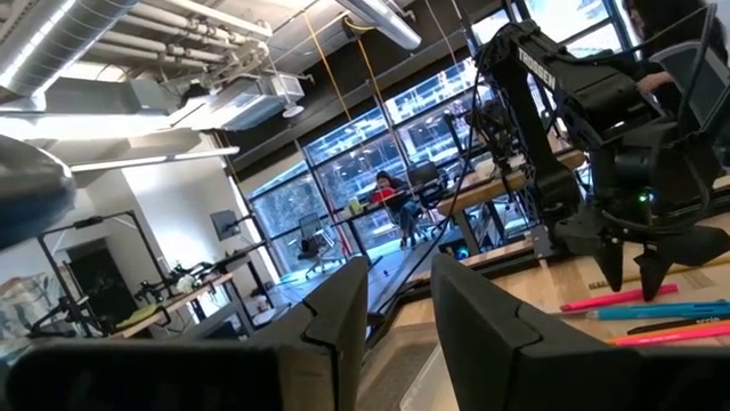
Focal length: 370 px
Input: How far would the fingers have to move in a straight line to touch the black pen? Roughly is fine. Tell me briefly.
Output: About 450 mm from the black pen.
